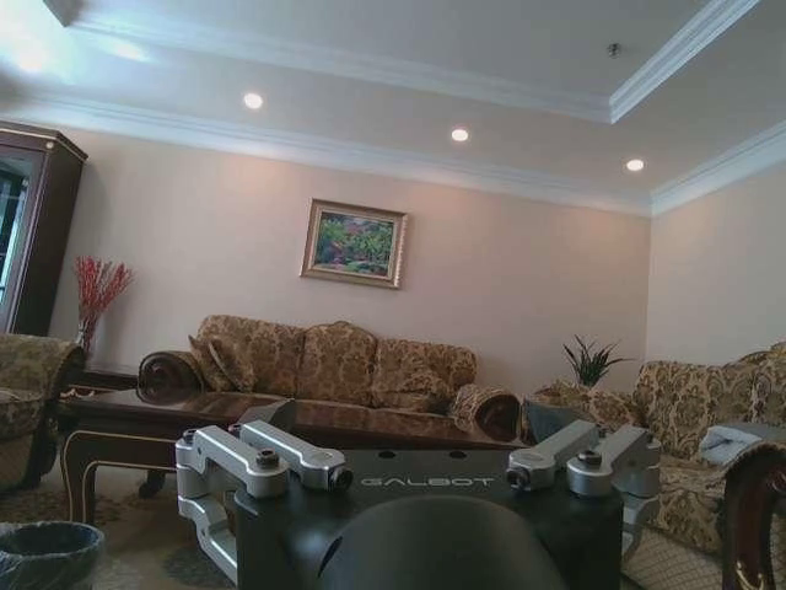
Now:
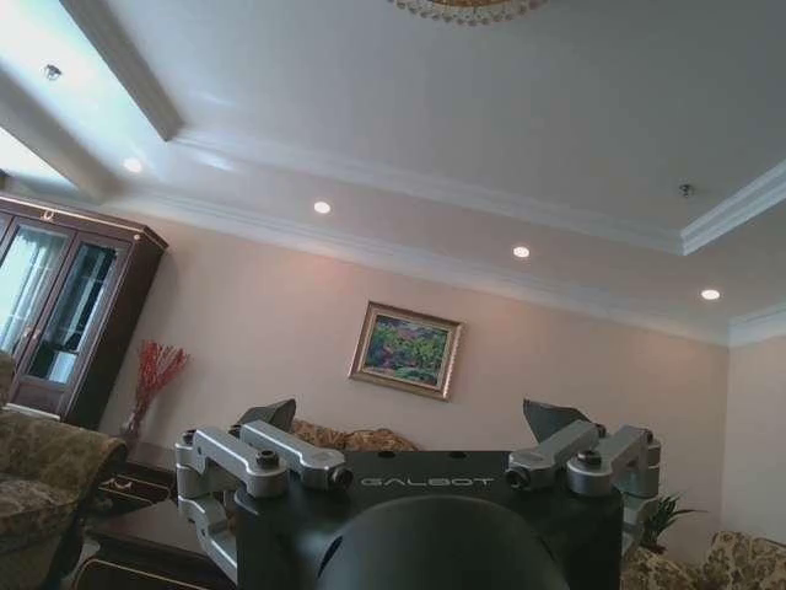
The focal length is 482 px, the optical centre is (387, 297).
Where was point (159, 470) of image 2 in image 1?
[120, 375]
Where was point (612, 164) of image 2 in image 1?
[545, 25]
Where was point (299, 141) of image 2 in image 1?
[221, 20]
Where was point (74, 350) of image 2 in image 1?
[1, 274]
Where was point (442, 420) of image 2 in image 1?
[396, 308]
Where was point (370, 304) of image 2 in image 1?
[314, 202]
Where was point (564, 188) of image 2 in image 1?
[499, 58]
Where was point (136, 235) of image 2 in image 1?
[49, 143]
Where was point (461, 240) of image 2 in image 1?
[399, 127]
